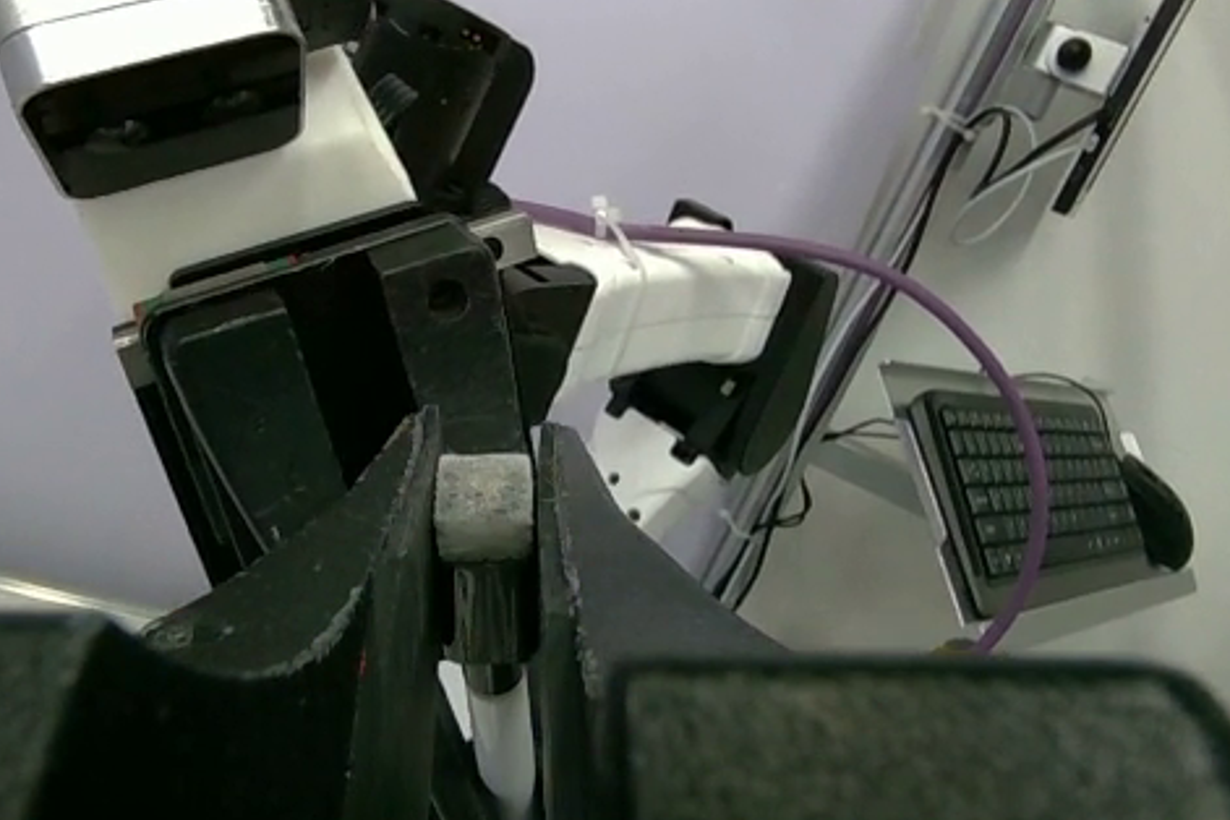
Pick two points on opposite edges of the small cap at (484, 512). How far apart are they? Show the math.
Actual size ≈ 1.3 cm
Endpoints: (484, 455), (484, 560)
Apparent size = 560 − 455 = 105 px
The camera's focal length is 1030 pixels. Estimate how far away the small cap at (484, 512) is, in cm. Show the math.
Distance = focal length × actual size ÷ apparent size = 1030 × 1.3 ÷ 105 = 12.8 cm
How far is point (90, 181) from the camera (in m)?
0.166
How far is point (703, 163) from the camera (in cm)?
77.3
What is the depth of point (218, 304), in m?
0.173
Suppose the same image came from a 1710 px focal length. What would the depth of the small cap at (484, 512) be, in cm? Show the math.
Distance = focal length × actual size ÷ apparent size = 1710 × 1.3 ÷ 105 = 21.2 cm
